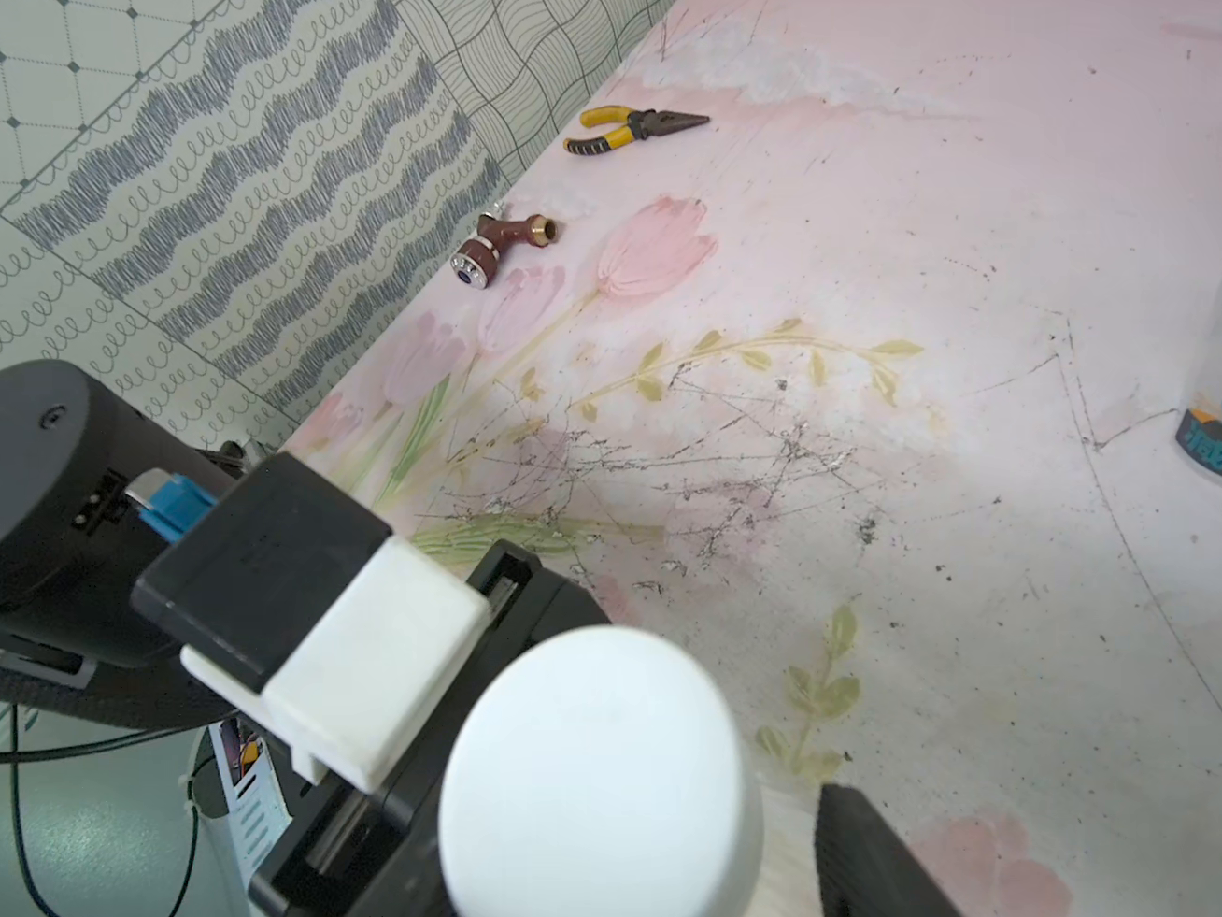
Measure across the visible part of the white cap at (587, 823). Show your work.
True size ~ 3.5 cm
Opposite edges: (444, 876), (747, 765)
Size in pixels = sqrt((747 - 444)**2 + (876 - 765)**2) = 323 px
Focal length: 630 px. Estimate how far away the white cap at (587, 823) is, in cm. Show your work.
Depth = focal length * true size / size in pixels = 630 * 3.5 / 323 = 6.8 cm
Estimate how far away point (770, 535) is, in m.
0.359
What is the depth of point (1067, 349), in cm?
33.4
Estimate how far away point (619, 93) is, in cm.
68.0
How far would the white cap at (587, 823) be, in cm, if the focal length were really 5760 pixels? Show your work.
Depth = focal length * true size / size in pixels = 5760 * 3.5 / 323 = 62.4 cm
